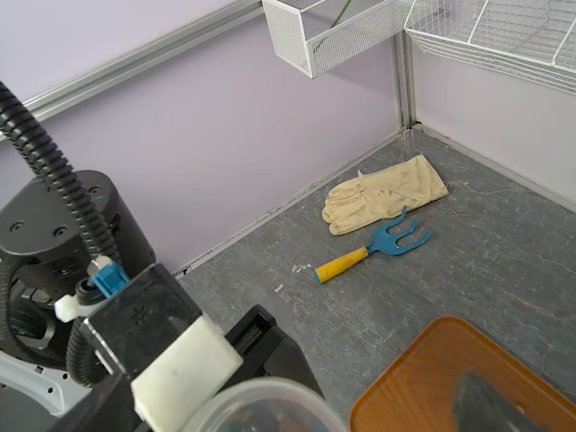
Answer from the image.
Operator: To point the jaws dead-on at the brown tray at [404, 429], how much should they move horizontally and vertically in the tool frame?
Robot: right by 14.1 cm / down by 35.4 cm
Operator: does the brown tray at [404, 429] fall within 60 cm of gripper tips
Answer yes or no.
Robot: yes
